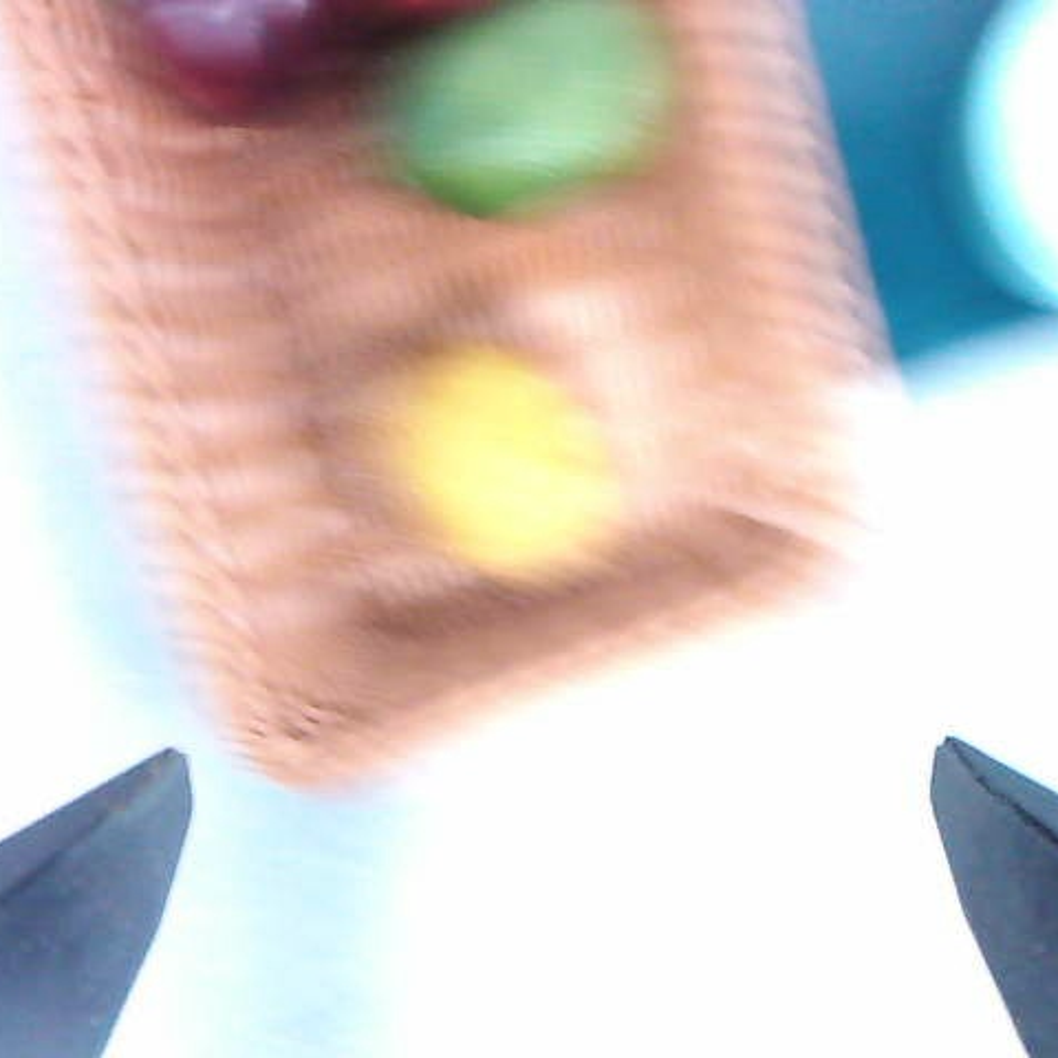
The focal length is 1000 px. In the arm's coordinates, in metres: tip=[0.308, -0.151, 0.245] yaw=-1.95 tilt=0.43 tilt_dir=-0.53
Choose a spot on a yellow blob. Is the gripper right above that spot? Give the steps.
Yellow blob: pixel (497, 494)
Going straight down, the gripper lands at: (532, 674)
Error right in the picture ≈ -0.010 m
Error up in the picture ≈ 0.051 m
Picture right, in the arm's axes = (cos(yaw), sin(yaw)) = (cos(-1.95), sin(-1.95)) = (-0.370, -0.929)
Picture up, in the arm's axes = (-sin(yaw), cos(yaw)) = (0.929, -0.370)
Move = error right · picture right + error up · picture up = -0.010 · (-0.370, -0.929) + 0.051 · (0.929, -0.370) = (0.051, -0.010) m
New position = tip + move = (0.308, -0.151) + (0.051, -0.010) = (0.359, -0.161) m
Distance to move = √(0.051² + (-0.010)²) = 0.052 m
Lined up (within 0.02 m)? 0.052 ≥ 0.02, so no
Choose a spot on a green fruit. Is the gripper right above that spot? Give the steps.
Green fruit: pixel (532, 100)
Going straight down, the gripper lands at: (532, 674)
Error right in the picture ≈ 0.000 m
Error up in the picture ≈ 0.162 m
Picture right, in the arm's axes = (cos(yaw), sin(yaw)) = (cos(-1.95), sin(-1.95)) = (-0.370, -0.929)
Picture up, in the arm's axes = (-sin(yaw), cos(yaw)) = (0.929, -0.370)
Move = error right · picture right + error up · picture up = 0.000 · (-0.370, -0.929) + 0.162 · (0.929, -0.370) = (0.150, -0.060) m
New position = tip + move = (0.308, -0.151) + (0.150, -0.060) = (0.458, -0.211) m
Distance to move = √(0.150² + (-0.060)²) = 0.162 m
Lined up (within 0.02 m)? 0.162 ≥ 0.02, so no
